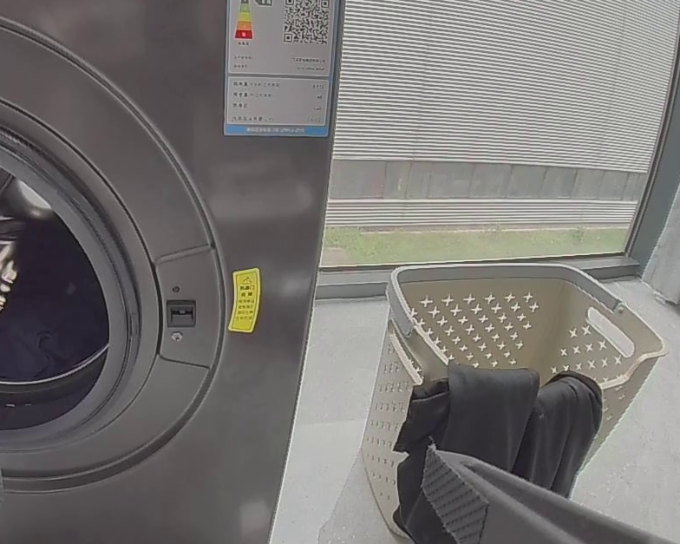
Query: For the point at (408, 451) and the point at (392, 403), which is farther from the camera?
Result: point at (392, 403)
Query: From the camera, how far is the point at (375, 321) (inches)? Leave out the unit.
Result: 46.9
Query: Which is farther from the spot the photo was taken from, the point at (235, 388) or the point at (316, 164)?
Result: point at (235, 388)
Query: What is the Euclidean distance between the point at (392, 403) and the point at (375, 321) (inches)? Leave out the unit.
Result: 21.1
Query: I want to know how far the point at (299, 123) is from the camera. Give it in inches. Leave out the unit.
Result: 10.6
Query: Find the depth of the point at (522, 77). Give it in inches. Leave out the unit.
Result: 48.5
